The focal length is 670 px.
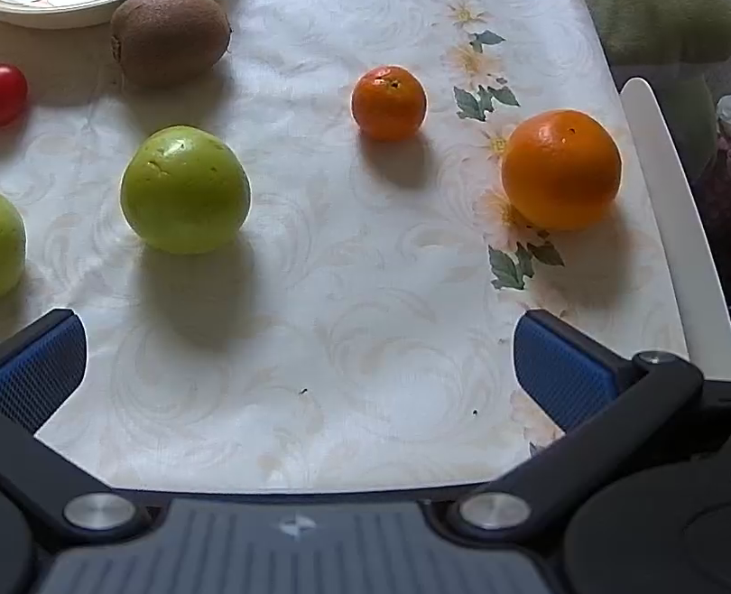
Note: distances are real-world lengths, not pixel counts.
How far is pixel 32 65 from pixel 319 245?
0.189 meters

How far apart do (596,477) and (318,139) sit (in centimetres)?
27.2

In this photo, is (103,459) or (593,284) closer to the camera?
(103,459)

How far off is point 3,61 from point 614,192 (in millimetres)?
324

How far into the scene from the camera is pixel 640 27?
55.5cm

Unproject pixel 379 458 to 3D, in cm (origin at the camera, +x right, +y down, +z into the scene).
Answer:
(0.6, 6.3, 25.8)

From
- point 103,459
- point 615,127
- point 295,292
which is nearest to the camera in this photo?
point 103,459

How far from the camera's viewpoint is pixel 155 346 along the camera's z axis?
10.52 inches

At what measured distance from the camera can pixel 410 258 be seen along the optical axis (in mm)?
298

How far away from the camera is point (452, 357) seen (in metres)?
0.281

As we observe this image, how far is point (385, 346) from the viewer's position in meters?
0.280

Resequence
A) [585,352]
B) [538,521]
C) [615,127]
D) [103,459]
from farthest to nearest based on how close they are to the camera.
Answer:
1. [615,127]
2. [103,459]
3. [585,352]
4. [538,521]

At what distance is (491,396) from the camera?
0.273 meters

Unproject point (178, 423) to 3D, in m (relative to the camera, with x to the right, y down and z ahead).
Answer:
(-0.072, 0.052, 0.255)

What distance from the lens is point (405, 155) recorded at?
321mm

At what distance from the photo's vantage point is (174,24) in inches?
11.62

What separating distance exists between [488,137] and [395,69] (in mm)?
61

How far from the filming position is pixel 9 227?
0.807ft

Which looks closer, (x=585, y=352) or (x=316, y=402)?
(x=585, y=352)

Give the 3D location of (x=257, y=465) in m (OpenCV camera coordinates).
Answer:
(-0.040, 0.066, 0.252)

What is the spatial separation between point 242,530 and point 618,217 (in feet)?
0.954

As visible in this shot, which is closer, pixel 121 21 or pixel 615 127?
pixel 121 21

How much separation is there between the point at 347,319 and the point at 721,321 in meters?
0.164
